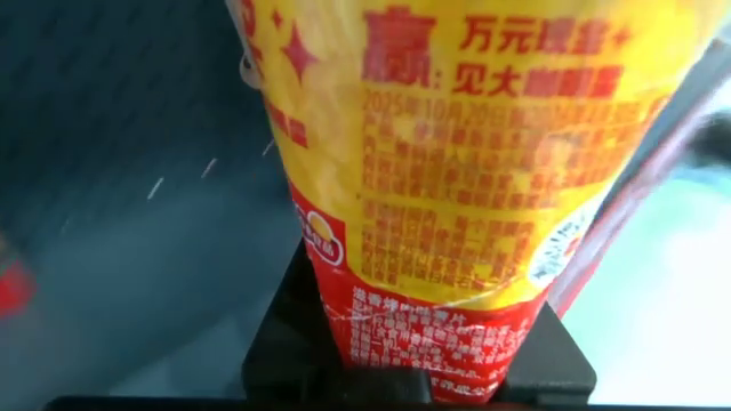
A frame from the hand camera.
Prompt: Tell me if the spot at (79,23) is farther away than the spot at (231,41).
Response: no

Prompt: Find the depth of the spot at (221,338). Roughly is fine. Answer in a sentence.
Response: In camera coordinates, the spot at (221,338) has a depth of 0.26 metres.

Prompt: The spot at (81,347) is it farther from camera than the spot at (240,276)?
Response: no

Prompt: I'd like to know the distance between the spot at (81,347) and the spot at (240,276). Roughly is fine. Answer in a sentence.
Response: In the real scene, the spot at (81,347) and the spot at (240,276) are separated by 0.11 metres, point to point.

